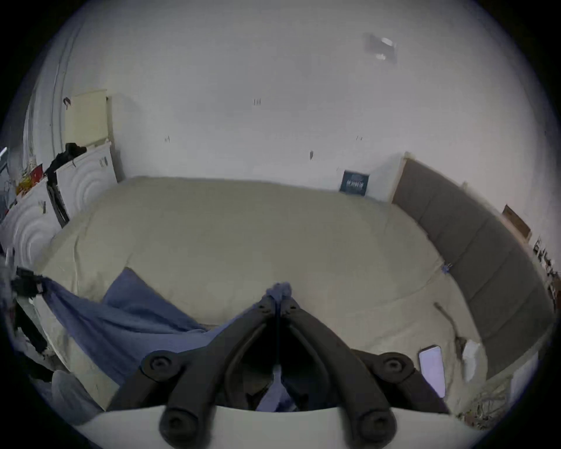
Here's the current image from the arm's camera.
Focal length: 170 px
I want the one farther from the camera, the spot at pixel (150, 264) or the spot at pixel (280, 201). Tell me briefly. The spot at pixel (280, 201), I'd say.
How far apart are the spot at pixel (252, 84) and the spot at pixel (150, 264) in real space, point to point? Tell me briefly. Looks like 39.1 inches.
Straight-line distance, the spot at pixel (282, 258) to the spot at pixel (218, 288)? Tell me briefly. approx 8.4 inches
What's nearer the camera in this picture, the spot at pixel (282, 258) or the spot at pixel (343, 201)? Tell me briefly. The spot at pixel (282, 258) is closest.
